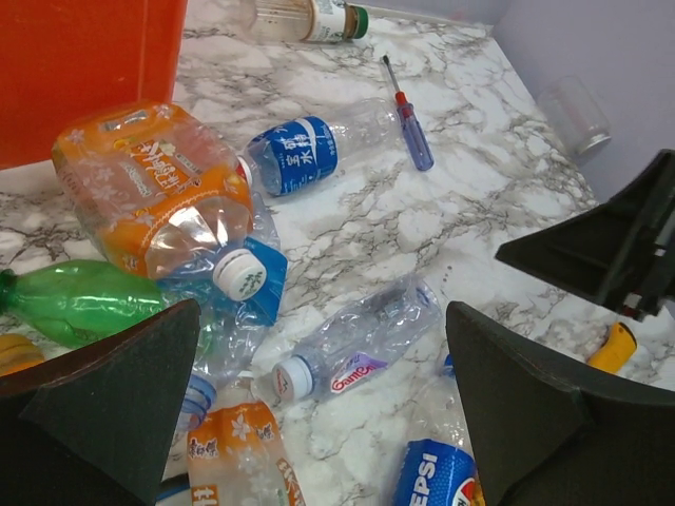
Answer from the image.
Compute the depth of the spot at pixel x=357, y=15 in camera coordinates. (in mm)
551 millimeters

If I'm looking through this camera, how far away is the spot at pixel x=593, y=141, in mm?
661 millimeters

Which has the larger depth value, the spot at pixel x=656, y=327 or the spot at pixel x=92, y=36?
The spot at pixel x=656, y=327

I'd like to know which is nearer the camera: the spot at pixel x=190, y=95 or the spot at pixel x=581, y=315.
The spot at pixel x=190, y=95

